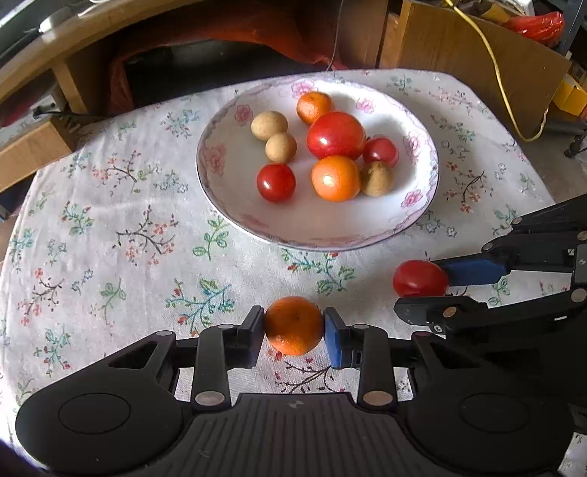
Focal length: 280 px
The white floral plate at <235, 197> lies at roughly 19.7 cm from the camera.
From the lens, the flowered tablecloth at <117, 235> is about 20.1 cm away.
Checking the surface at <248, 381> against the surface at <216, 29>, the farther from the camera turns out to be the surface at <216, 29>.
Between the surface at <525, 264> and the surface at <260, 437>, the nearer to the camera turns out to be the surface at <260, 437>.
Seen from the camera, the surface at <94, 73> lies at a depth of 25.9 cm.
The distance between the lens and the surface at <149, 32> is 28.6 cm.
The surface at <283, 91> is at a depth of 24.4 cm.
